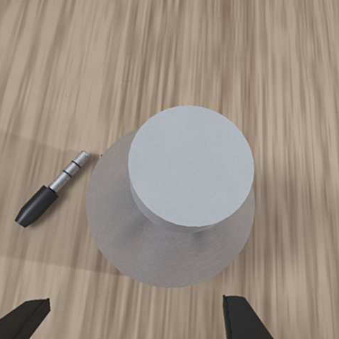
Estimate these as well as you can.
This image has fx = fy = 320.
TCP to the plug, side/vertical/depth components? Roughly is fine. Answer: left by 3 inches / up by 0 inches / forward by 4 inches
